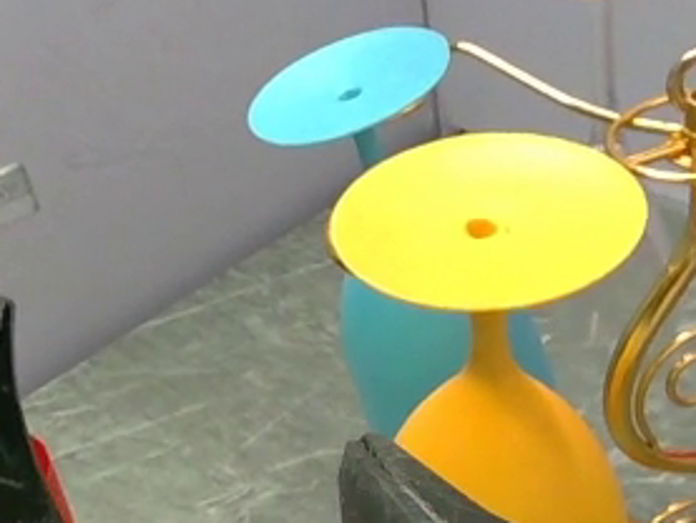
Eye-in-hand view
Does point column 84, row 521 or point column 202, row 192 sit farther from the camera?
I think point column 202, row 192.

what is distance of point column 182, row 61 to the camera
81.6 centimetres or so.

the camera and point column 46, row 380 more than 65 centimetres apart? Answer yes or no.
Yes.

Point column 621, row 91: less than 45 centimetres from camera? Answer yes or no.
No.

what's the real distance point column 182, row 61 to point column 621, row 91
It's about 36.2 centimetres.

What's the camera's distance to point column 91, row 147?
78.1 centimetres.

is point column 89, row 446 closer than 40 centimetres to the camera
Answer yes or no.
No.

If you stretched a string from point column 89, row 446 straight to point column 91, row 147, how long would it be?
It's about 23.9 centimetres.

